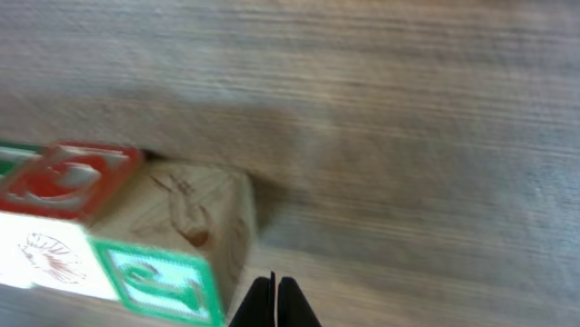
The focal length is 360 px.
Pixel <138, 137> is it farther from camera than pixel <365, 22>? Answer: Yes.
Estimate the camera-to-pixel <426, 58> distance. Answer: It's 6.9 cm away.
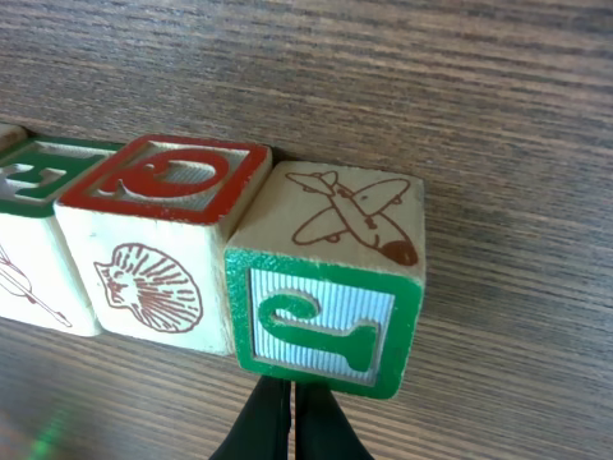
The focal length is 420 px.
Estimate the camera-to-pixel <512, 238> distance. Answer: It's 8.3 cm away.
